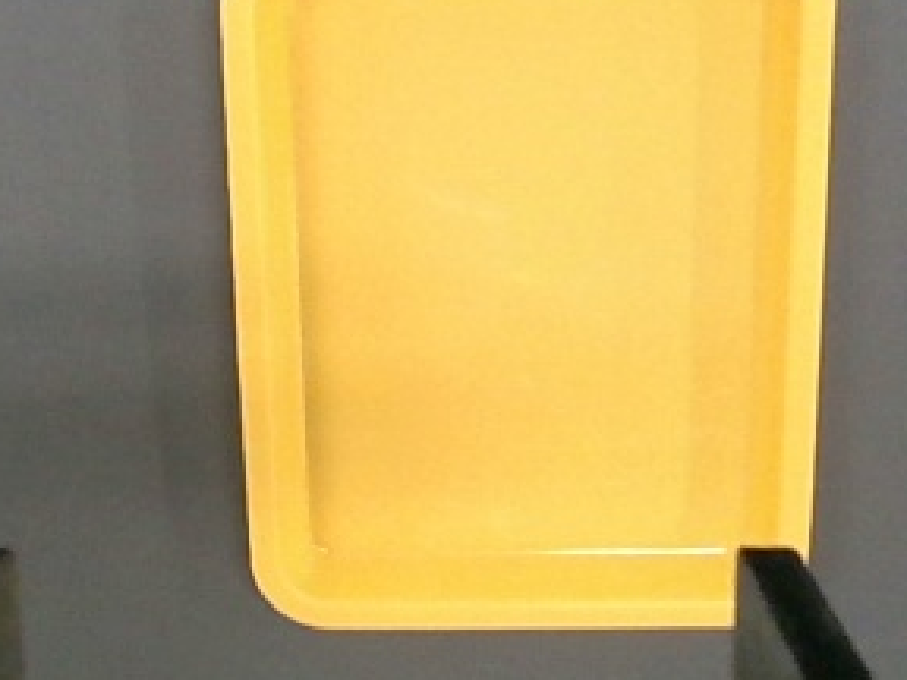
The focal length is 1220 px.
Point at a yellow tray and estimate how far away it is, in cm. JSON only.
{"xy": [527, 143], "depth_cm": 56.7}
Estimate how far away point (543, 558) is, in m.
0.608
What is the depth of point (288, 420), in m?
0.586
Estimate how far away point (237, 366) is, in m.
0.595
